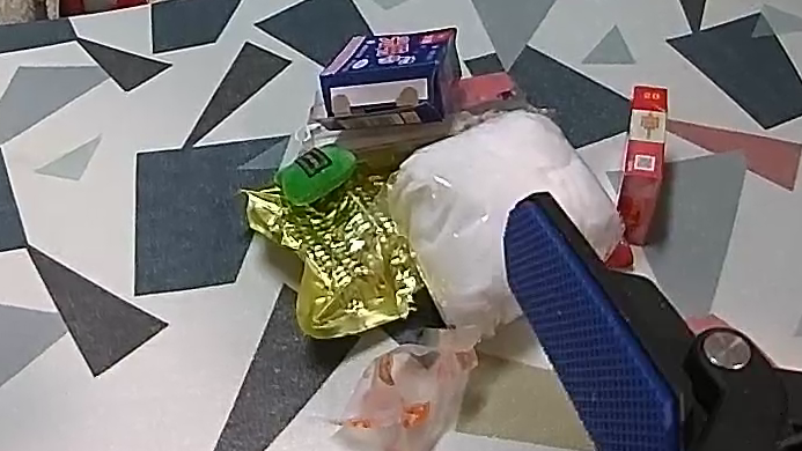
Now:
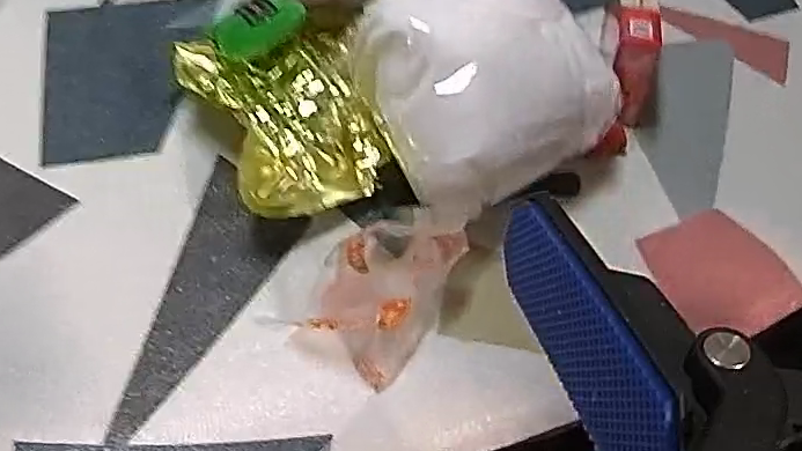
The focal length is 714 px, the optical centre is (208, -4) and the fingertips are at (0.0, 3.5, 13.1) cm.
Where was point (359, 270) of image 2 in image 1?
[388, 382]
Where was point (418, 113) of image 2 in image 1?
[442, 253]
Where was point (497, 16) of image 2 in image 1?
[510, 168]
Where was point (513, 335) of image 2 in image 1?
[518, 428]
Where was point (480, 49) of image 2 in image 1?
[494, 197]
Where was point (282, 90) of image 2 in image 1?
[336, 230]
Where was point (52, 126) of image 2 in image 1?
[143, 258]
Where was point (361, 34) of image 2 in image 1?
[397, 188]
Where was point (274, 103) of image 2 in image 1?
[329, 241]
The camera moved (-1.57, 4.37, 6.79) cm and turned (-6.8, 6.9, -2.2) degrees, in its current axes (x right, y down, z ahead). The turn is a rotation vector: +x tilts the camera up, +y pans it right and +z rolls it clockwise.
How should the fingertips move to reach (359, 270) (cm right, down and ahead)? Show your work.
In image 1: (388, 382)
Lens distortion: too large to triangulate
Depth ≈ 28.0 cm
Right of the camera ≈ 6.4 cm
Down from the camera ≈ 11.5 cm
From the fingertips = (right, down, depth) − fingertips = (6.4, 11.5, 28.0) − (0.0, 3.5, 13.1) = (6.4, 8.0, 14.9) cm
Is that point where the fingertips would close? no
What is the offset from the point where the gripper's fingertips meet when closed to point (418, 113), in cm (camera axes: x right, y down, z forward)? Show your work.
In image 1: (442, 253)
Lens distortion: too large to triangulate
Depth ≈ 28.2 cm
Right of the camera ≈ 8.6 cm
Down from the camera ≈ 4.8 cm
From the fingertips = (right, down, depth) − fingertips = (8.6, 4.8, 28.2) − (0.0, 3.5, 13.1) = (8.6, 1.3, 15.1) cm
Is that point where the fingertips would close? no
